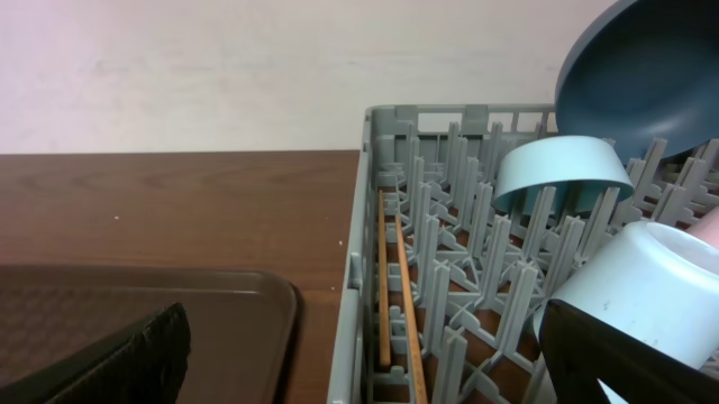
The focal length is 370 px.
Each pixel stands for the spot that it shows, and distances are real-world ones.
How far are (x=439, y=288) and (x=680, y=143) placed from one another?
356 mm

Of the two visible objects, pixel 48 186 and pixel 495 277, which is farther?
pixel 48 186

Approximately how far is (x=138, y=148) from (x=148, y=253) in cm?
31.5

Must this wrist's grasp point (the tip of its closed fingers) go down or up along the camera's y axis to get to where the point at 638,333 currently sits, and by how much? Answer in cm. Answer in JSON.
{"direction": "down", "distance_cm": 2.8}

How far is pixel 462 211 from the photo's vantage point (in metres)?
0.399

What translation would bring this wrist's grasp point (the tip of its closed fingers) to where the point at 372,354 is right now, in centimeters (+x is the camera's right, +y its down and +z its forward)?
(1.2, 7.4, 16.3)

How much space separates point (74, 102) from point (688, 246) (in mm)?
772

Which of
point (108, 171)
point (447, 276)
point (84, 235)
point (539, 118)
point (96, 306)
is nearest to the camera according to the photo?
point (447, 276)

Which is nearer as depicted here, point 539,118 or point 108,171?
point 539,118

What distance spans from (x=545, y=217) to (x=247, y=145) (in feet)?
1.547

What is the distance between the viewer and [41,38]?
0.546 meters

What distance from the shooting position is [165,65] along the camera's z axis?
55.8 cm

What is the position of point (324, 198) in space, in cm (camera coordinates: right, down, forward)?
(-4.2, -0.3, 48.4)

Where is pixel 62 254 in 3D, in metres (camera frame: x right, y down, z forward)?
(-0.321, 0.059, 0.395)

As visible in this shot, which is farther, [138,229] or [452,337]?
[138,229]

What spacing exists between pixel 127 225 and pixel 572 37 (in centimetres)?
65.0

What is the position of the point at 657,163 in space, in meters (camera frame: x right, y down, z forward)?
(0.317, -0.039, 0.379)

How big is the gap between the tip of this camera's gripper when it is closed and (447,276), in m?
0.155

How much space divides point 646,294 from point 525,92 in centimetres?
46.2

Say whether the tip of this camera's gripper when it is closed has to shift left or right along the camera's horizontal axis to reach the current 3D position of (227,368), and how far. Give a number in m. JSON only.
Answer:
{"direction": "left", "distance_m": 0.096}

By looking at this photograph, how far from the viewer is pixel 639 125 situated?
1.353ft

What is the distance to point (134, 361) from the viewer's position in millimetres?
72

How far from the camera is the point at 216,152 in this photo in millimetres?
625

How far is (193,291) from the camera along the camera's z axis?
0.339 meters

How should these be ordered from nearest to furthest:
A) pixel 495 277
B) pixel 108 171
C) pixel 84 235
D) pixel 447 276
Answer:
pixel 447 276, pixel 495 277, pixel 84 235, pixel 108 171

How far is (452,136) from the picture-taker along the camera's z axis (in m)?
0.491

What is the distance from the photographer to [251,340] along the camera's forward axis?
291mm
